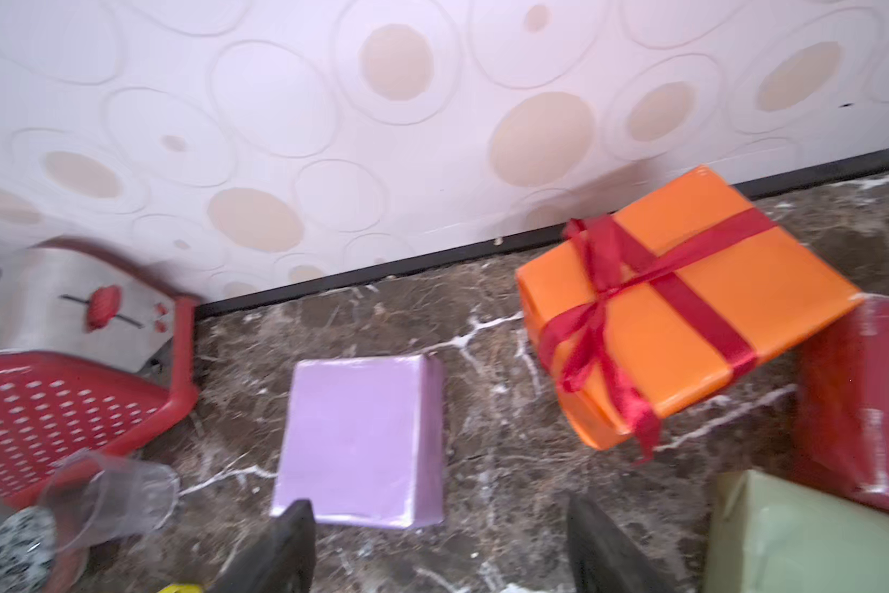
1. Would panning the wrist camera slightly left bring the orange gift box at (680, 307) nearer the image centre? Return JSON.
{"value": "no"}
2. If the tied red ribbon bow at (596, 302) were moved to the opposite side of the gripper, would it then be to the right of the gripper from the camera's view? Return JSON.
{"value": "no"}
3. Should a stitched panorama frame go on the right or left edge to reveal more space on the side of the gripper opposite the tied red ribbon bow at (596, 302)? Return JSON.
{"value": "left"}
